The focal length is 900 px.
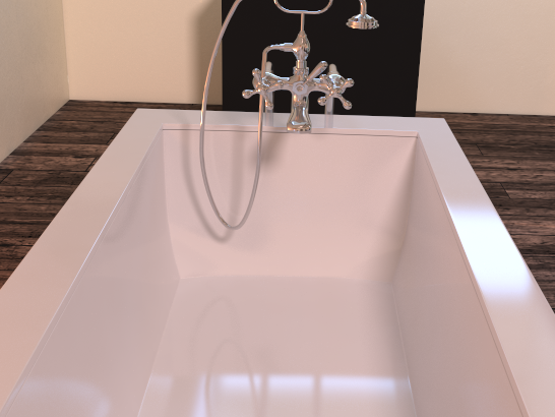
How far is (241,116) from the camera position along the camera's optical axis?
2.31 metres

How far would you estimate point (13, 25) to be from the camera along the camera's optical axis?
4.21 meters

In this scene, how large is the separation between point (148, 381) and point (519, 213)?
2.18 m

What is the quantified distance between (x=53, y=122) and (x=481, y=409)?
382 cm

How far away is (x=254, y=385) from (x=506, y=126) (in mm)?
3456

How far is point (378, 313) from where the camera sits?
2.08 metres

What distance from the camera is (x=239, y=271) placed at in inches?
89.4

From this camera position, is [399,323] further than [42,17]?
No

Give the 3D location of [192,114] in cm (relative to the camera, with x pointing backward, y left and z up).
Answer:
(-232, 21, 24)

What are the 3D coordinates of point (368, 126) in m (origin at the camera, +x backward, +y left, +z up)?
(-2.24, -0.23, 0.20)

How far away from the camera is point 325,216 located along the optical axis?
2.26 meters

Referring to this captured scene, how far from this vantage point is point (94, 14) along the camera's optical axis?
5040 mm

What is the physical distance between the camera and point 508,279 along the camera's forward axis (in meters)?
1.39

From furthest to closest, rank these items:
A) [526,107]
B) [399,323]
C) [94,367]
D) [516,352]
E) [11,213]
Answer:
[526,107], [11,213], [399,323], [94,367], [516,352]

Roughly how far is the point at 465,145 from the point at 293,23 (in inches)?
45.9

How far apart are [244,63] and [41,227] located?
3.86ft

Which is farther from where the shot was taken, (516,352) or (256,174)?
(256,174)

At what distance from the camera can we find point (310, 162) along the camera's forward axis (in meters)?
2.24

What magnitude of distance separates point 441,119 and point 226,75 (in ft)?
6.01

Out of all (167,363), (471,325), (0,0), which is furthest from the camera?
(0,0)

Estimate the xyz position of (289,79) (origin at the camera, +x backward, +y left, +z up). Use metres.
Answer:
(-2.02, -0.03, 0.29)

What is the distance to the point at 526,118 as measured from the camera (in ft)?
16.6

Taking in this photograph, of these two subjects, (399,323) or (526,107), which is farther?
(526,107)
